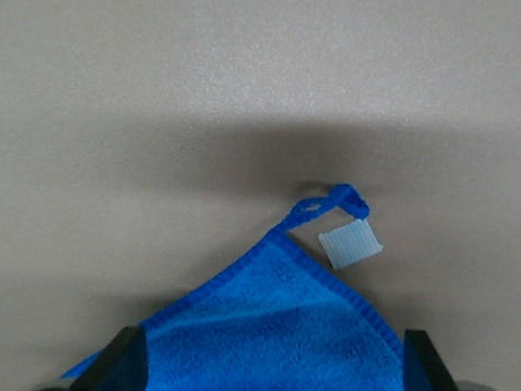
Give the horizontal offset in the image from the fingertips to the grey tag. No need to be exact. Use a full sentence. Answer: For the fingers to line up with the grey tag, the hand should shift 29 mm right.
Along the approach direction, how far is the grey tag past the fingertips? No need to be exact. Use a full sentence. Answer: The remaining forward travel before the fingers are even with the grey tag is 25 mm.
